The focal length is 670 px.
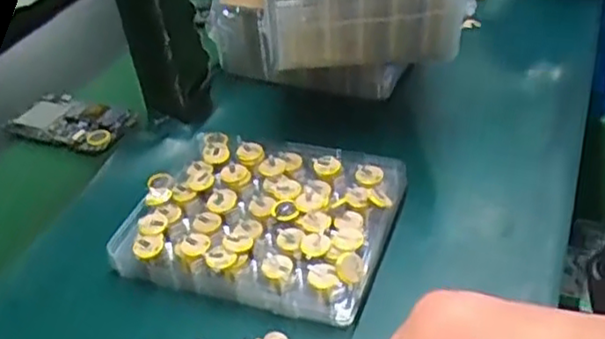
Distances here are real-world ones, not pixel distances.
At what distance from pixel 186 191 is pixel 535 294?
250 millimetres

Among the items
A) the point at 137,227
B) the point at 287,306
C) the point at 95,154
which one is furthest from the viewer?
the point at 95,154

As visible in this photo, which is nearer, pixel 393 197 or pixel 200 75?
pixel 393 197

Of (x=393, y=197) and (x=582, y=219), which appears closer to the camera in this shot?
(x=393, y=197)

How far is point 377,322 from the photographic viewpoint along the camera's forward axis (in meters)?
0.420

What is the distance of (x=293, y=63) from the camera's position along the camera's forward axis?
0.519 metres

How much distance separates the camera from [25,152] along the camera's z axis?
0.608 m

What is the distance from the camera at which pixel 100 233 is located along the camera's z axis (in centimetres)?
48.7

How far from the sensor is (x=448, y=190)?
514 mm

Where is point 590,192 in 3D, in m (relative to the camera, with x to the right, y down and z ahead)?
(0.353, 0.029, 0.818)

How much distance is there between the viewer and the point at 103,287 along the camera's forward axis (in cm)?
45.2

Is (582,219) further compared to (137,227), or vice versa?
(582,219)

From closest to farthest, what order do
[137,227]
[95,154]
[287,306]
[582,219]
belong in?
[287,306] < [137,227] < [95,154] < [582,219]

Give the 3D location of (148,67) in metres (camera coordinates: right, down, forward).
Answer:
(-0.129, -0.086, 0.559)

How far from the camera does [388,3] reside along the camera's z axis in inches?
18.38

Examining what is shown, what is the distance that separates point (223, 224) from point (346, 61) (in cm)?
16.4

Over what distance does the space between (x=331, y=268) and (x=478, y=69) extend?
0.350 m

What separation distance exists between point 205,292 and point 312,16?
0.207 m

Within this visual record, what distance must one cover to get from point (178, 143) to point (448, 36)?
23.9 centimetres

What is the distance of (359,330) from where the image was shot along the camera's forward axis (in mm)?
414

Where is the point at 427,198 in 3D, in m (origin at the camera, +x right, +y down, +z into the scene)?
(0.094, 0.021, 0.500)

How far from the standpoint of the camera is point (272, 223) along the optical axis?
454 mm

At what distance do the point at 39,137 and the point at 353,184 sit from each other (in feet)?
1.011
